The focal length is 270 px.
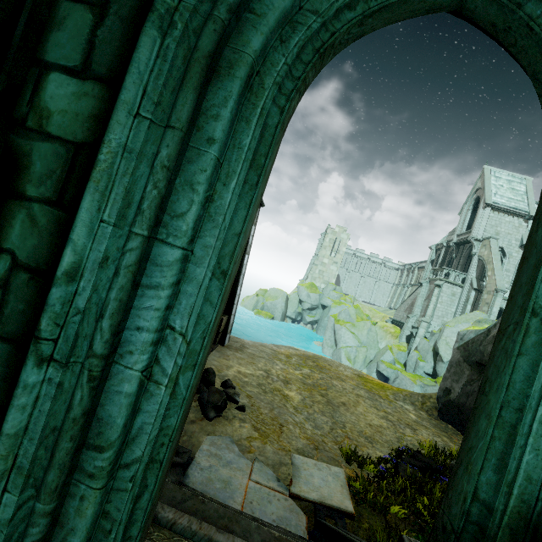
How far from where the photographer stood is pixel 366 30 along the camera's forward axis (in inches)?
54.3

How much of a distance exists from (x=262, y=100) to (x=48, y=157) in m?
0.92

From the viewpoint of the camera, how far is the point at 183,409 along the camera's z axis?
1276mm

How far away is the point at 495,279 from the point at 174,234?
34.0 meters

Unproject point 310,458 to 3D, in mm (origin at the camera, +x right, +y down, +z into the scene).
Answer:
(783, 3731, 5391)

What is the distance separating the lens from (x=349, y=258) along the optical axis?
68062mm

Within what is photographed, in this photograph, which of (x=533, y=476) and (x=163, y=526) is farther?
(x=163, y=526)

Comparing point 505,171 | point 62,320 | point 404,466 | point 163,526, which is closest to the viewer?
point 62,320

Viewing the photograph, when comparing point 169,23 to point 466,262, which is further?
point 466,262

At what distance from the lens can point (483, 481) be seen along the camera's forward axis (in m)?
1.14

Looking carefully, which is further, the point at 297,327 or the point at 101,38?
the point at 297,327

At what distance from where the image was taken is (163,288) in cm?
115

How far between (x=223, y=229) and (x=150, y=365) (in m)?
0.69

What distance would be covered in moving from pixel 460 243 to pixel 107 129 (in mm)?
41651

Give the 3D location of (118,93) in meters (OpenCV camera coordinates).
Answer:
(-0.59, -0.68, 1.05)

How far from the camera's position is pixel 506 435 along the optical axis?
113cm

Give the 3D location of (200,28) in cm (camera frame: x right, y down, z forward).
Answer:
(-28, -96, 107)

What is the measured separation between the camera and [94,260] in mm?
1025

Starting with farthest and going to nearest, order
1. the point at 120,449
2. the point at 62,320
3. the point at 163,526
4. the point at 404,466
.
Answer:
the point at 404,466, the point at 163,526, the point at 120,449, the point at 62,320

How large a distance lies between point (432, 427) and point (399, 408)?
3.69 feet

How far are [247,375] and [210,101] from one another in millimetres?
8271

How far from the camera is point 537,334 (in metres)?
1.14

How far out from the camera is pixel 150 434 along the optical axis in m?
1.23
